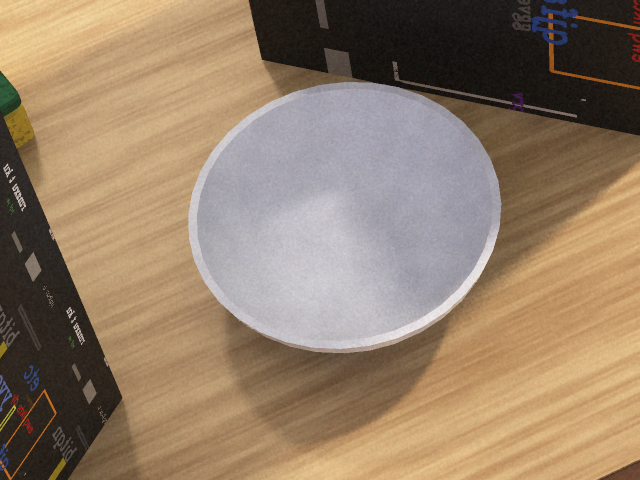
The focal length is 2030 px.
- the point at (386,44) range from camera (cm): 73.0
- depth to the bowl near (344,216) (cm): 72.0
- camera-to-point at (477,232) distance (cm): 69.4
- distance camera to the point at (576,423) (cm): 67.3
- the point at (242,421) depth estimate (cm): 68.7
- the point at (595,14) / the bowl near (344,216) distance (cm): 11.5
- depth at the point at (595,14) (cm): 67.6
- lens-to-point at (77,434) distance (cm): 67.5
